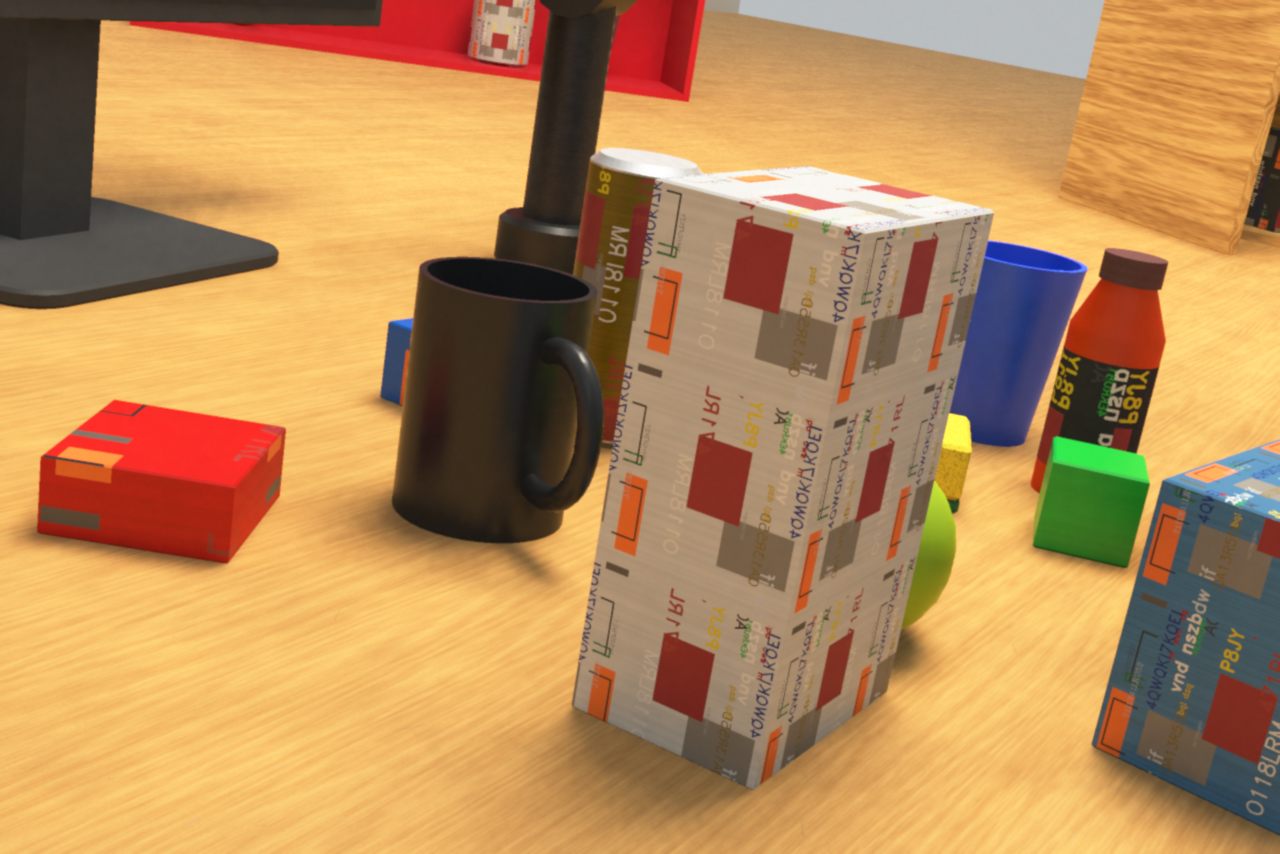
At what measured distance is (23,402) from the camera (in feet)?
2.251

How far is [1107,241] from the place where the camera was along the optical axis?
65.59 inches

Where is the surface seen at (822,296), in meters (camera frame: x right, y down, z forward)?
(0.049, -0.035, 0.428)

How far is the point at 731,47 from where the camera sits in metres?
3.758

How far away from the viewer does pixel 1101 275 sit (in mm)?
764

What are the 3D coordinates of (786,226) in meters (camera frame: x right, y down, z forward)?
(0.039, -0.054, 0.430)

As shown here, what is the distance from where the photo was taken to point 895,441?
0.481 m

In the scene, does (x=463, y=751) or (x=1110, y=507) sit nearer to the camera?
(x=463, y=751)

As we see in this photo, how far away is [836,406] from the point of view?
17.16 inches

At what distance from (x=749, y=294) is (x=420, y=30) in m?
2.073

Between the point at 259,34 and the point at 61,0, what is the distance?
4.588 feet

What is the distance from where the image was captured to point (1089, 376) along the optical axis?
0.762 meters

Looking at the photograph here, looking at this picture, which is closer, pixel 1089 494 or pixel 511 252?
pixel 1089 494

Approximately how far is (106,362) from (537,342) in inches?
10.53

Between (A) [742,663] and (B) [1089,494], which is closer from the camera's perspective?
(A) [742,663]

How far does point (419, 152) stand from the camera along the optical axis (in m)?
1.512

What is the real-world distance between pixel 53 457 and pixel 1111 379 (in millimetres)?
474
